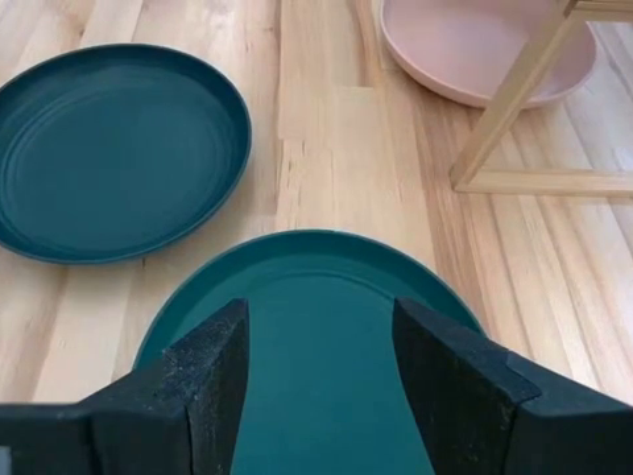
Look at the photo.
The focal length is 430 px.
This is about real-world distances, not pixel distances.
Give an estimate of the distance between the spot at (x=273, y=21) and the spot at (x=628, y=28).
=> 370 mm
Of the spot at (x=628, y=28) and the spot at (x=627, y=338), which is a longer way from the camera?
=> the spot at (x=628, y=28)
What depth does the camera see the spot at (x=273, y=21) at?
=> 419 mm
